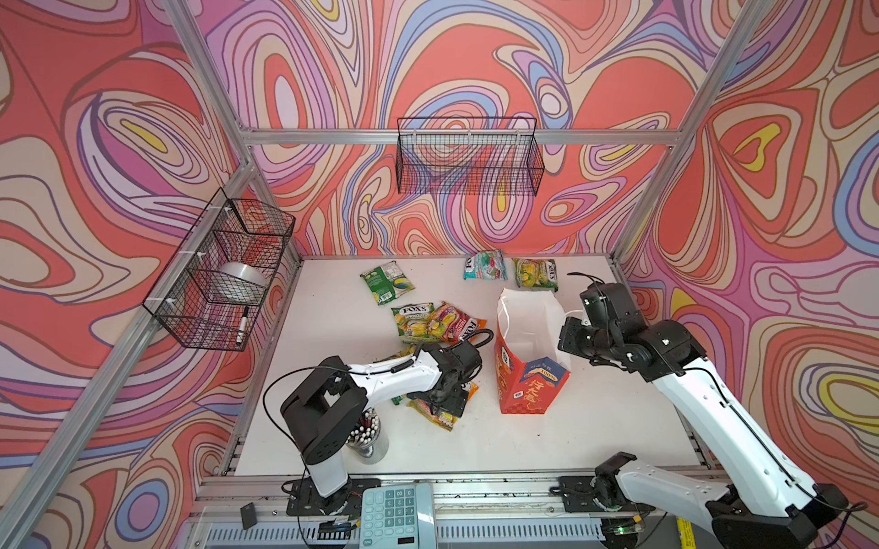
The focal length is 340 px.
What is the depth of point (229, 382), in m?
0.880
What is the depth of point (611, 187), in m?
1.072
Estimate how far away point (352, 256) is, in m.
1.267
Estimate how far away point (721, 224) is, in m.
0.805
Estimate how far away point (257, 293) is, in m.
0.738
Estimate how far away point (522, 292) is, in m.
0.789
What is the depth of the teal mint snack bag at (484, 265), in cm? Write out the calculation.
Actual span ≈ 15.4 cm
Edge pixels: (463, 265), (506, 265)
Apparent span = 506 − 463 = 43 px
Depth = focal length × actual span / apparent span = 340 × 15.4 / 43 = 121.8 cm
